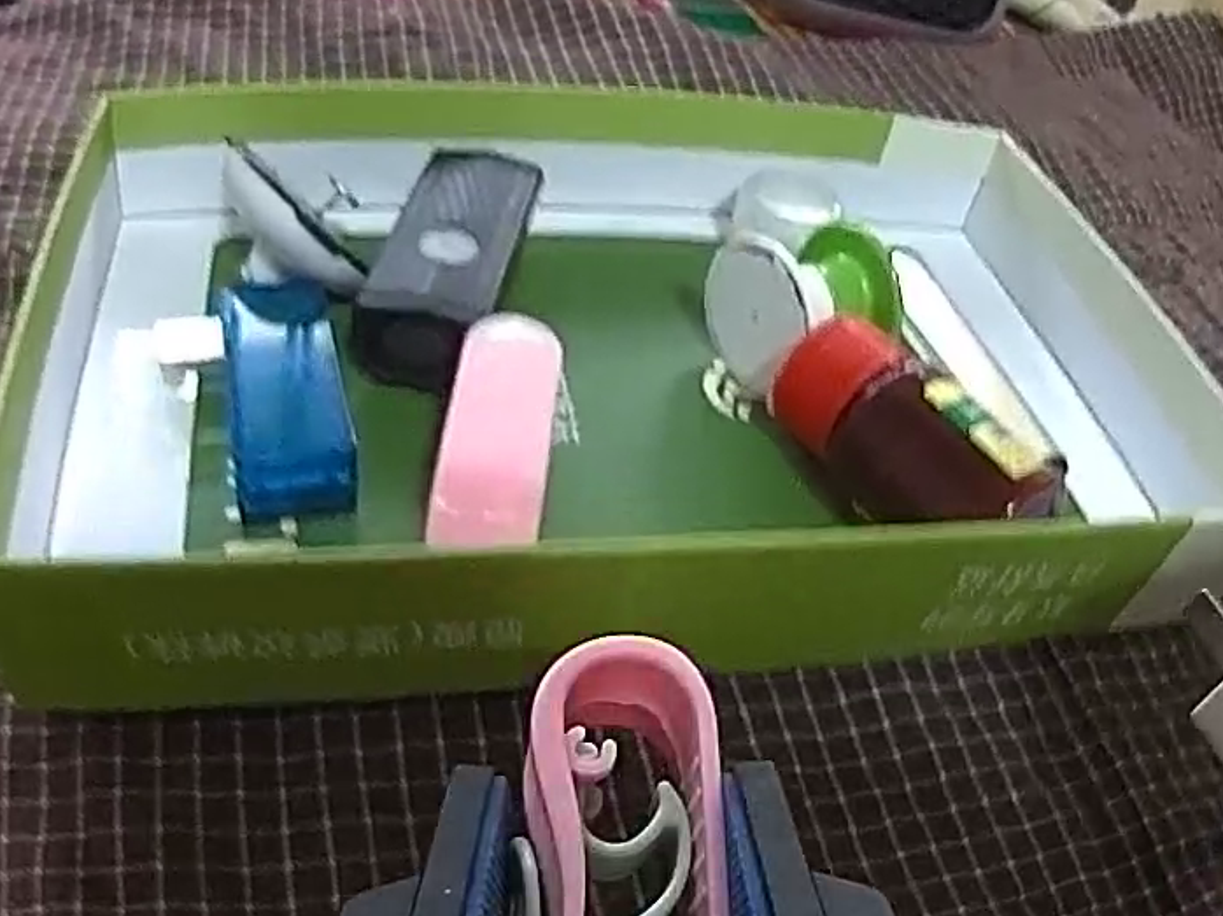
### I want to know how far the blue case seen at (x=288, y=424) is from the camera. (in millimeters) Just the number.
181

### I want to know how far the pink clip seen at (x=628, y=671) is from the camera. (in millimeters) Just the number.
123

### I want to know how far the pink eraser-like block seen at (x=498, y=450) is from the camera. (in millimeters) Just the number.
175

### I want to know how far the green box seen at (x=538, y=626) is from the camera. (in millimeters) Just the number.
156

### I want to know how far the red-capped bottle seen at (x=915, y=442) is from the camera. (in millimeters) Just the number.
188

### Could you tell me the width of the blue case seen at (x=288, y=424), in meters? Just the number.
0.021

